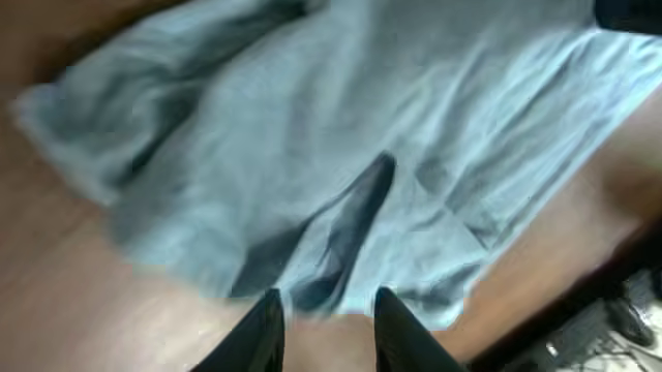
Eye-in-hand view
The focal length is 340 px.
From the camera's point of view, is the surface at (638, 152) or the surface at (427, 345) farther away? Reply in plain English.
The more distant is the surface at (638, 152).
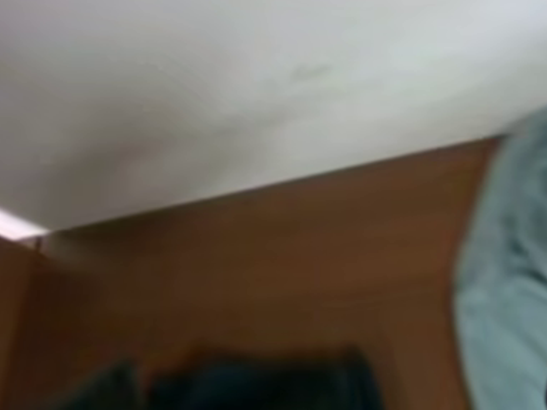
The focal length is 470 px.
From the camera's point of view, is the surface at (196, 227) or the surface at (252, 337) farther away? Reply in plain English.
The more distant is the surface at (196, 227).
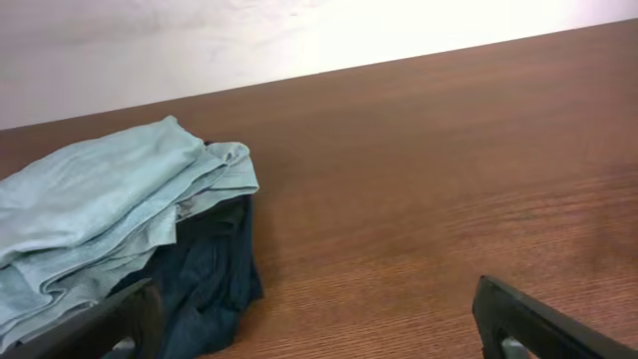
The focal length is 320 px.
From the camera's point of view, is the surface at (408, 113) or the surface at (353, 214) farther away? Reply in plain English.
The more distant is the surface at (408, 113).
